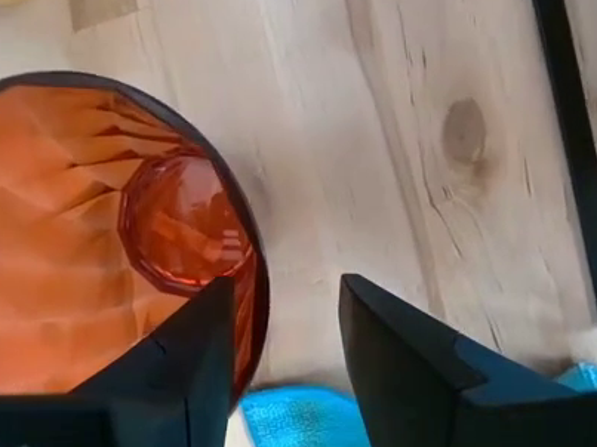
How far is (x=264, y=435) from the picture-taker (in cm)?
22.0

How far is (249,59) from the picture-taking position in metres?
0.201

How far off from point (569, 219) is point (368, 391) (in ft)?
0.492

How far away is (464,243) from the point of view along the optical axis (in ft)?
0.674

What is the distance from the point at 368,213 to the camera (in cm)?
20.6

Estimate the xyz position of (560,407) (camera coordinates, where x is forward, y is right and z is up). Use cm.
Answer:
(4.6, 2.3, -1.6)

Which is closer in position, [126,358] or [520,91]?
[126,358]

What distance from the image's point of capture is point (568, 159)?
0.199 m

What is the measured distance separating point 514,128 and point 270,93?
0.099m

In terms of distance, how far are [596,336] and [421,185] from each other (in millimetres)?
93

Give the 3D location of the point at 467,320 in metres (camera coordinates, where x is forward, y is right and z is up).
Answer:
(0.209, 0.070, -0.040)

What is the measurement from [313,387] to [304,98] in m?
0.126

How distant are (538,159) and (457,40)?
5.7 cm

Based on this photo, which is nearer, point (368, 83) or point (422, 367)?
point (422, 367)

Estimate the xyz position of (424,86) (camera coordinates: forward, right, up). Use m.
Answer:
(0.198, 0.050, 0.055)

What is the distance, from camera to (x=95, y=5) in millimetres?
202

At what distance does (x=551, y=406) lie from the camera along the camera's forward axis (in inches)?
1.84

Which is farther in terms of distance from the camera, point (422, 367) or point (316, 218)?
point (316, 218)

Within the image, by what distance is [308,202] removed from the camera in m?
0.207

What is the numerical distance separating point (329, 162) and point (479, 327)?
0.093m

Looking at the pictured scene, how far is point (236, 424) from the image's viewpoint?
22.2 centimetres
